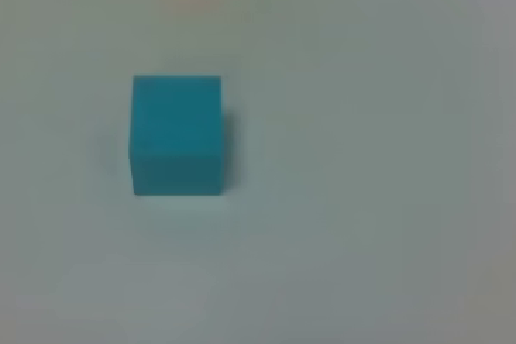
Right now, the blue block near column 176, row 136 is twenty-five centimetres from the gripper tips.
